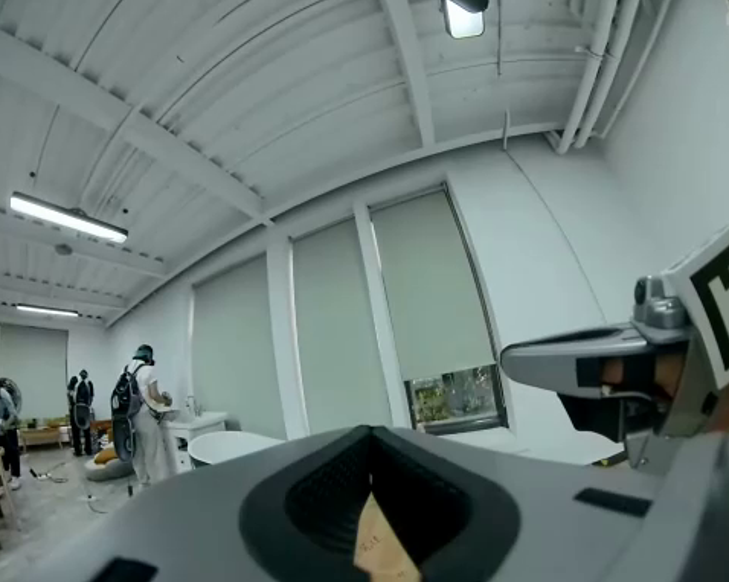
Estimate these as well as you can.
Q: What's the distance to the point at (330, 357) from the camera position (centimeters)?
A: 197.0
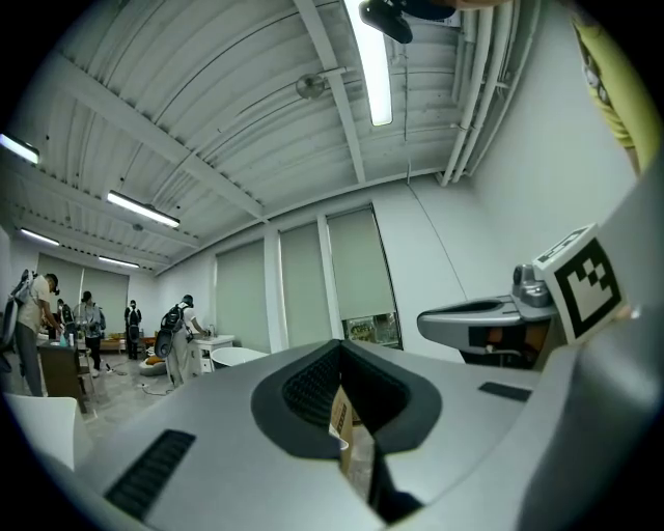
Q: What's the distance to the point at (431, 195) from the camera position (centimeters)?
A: 193.6
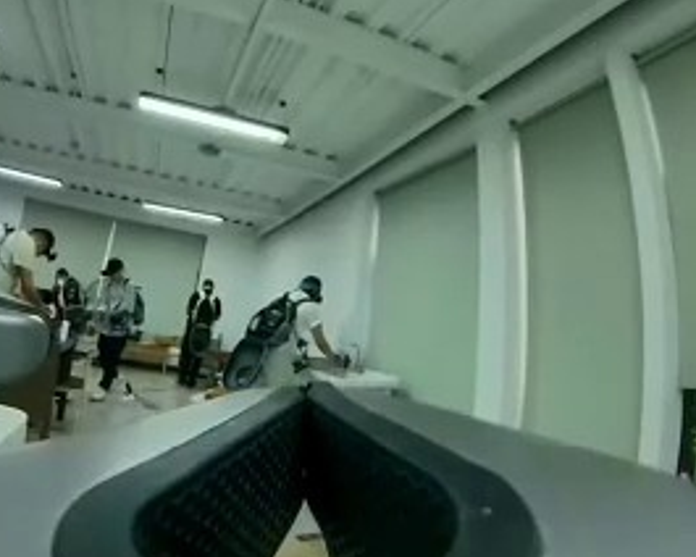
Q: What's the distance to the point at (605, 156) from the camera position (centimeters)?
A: 187.4
